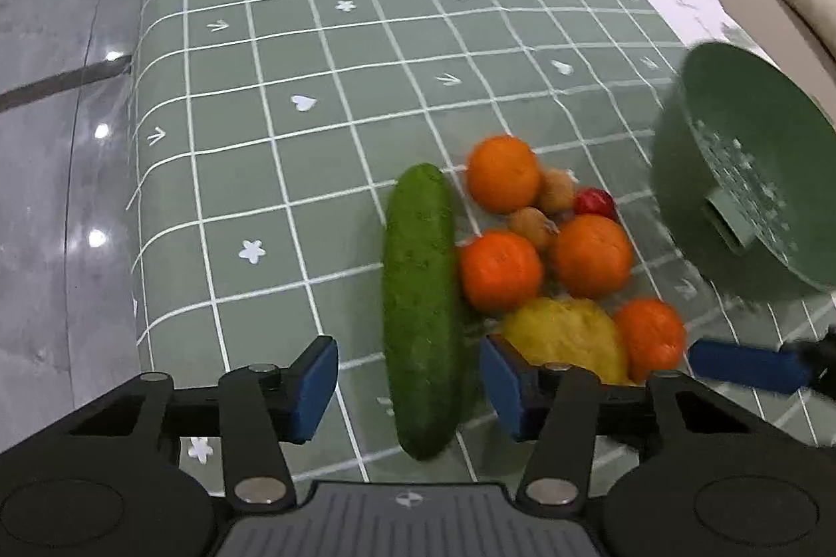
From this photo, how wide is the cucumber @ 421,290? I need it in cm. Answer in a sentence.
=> The width across the cucumber @ 421,290 works out to 3.5 centimeters.
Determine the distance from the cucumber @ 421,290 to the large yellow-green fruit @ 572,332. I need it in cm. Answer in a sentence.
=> Between the cucumber @ 421,290 and the large yellow-green fruit @ 572,332, the distance is 7.0 centimeters.
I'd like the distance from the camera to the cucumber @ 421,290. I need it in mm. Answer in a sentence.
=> The z-distance from the camera to the cucumber @ 421,290 is 223 millimeters.
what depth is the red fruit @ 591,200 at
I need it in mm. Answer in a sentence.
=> Along the camera's viewing axis, the red fruit @ 591,200 is 274 millimeters out.
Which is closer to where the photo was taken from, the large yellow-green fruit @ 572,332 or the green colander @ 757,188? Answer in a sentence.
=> In the comparison between the large yellow-green fruit @ 572,332 and the green colander @ 757,188, the closer to the camera is the large yellow-green fruit.
